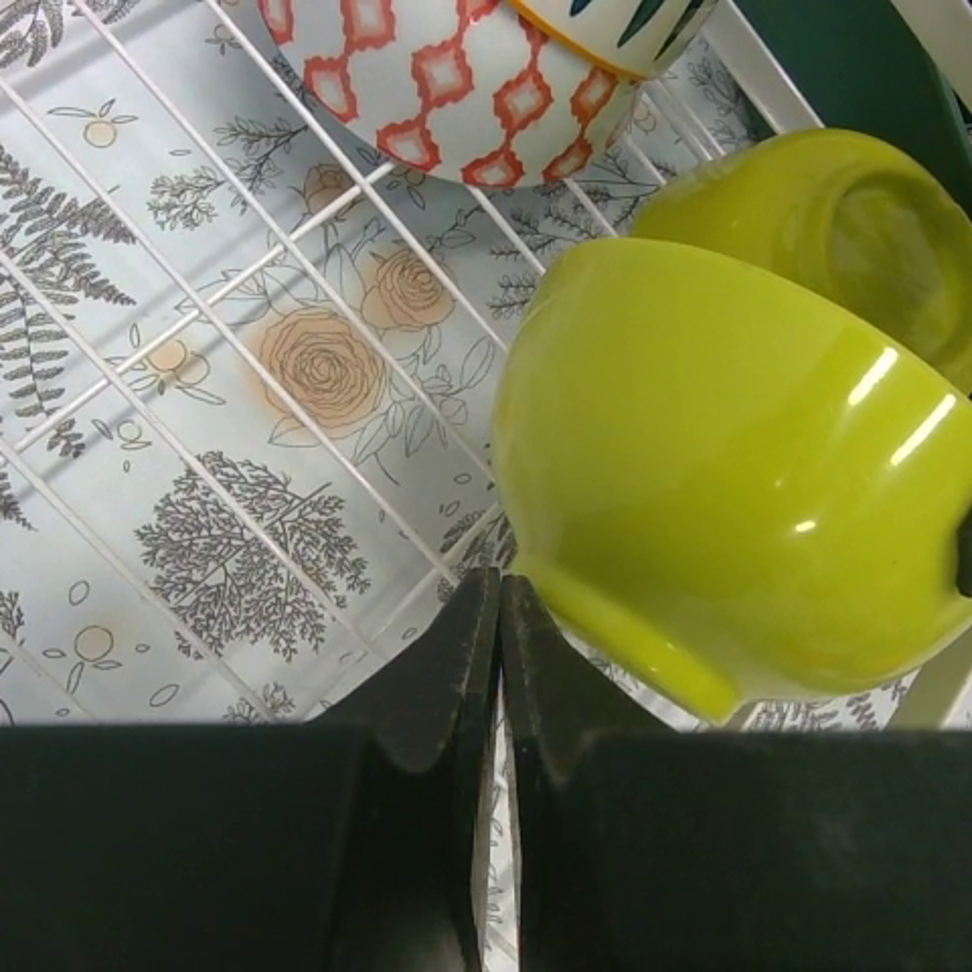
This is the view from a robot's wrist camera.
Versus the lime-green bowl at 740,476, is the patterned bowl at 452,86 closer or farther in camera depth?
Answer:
farther
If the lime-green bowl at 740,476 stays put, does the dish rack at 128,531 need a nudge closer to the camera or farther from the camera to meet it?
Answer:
closer
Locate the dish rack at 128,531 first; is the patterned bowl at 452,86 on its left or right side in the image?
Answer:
right
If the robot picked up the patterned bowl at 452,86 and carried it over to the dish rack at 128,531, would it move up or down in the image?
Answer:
down
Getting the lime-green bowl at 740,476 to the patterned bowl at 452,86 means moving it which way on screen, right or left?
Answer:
left
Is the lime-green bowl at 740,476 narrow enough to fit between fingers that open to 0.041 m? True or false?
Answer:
False.
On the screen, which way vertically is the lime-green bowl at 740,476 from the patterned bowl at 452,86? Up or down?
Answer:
down
